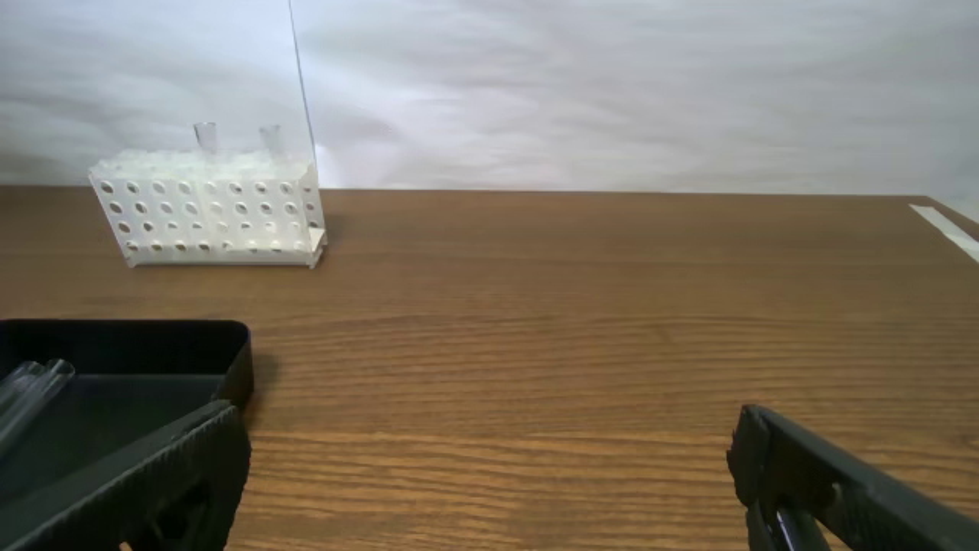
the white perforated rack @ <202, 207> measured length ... 189 mm
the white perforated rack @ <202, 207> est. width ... 101 mm
